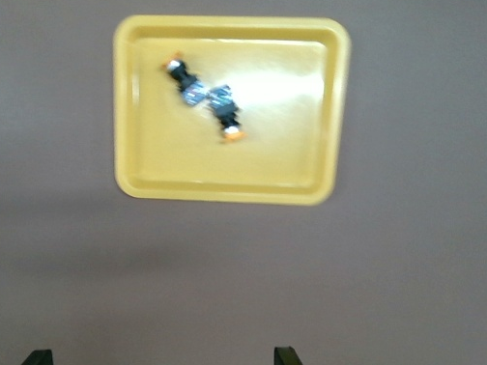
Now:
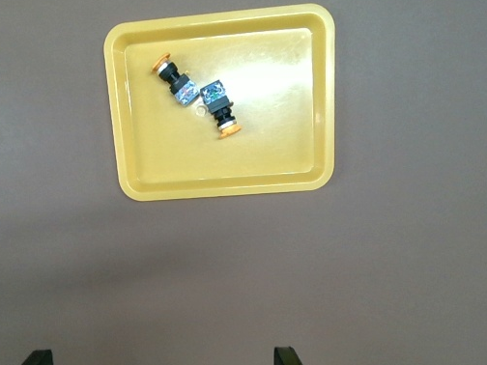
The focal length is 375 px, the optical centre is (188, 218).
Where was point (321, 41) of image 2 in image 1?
[333, 57]
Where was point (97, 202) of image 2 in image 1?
[91, 193]
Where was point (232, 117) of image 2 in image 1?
[237, 123]
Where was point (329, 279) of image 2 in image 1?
[315, 295]
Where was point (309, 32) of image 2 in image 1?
[322, 47]
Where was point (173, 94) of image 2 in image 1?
[180, 93]
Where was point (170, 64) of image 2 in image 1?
[180, 62]
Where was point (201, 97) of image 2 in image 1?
[208, 99]
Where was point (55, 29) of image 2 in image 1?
[67, 13]
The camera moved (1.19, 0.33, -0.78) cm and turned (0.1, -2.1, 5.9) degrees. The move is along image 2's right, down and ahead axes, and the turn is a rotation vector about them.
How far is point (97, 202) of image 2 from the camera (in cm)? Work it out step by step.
In image 1: (91, 193)
Lens distortion: small
Without the rotation = (91, 193) rotated by (-0.1, 2.1, -5.9) degrees = (104, 203)
Parallax in x = 104 - 97 = 7 px, too small to triangulate
Estimated depth: about 63.0 cm
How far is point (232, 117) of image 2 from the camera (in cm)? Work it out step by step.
In image 1: (237, 123)
Lens distortion: small
Without the rotation = (237, 123) rotated by (-0.1, 2.1, -5.9) degrees = (241, 118)
Parallax in x = 241 - 232 = 9 px, too small to triangulate
Estimated depth: about 55.9 cm
